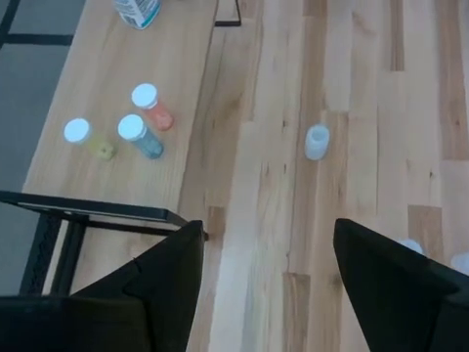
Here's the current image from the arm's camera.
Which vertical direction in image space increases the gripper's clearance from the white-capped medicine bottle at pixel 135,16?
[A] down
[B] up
[A] down
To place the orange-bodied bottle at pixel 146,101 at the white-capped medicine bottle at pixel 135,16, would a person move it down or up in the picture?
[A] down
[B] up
[B] up
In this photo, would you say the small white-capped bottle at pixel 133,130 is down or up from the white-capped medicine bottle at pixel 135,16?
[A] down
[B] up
[A] down
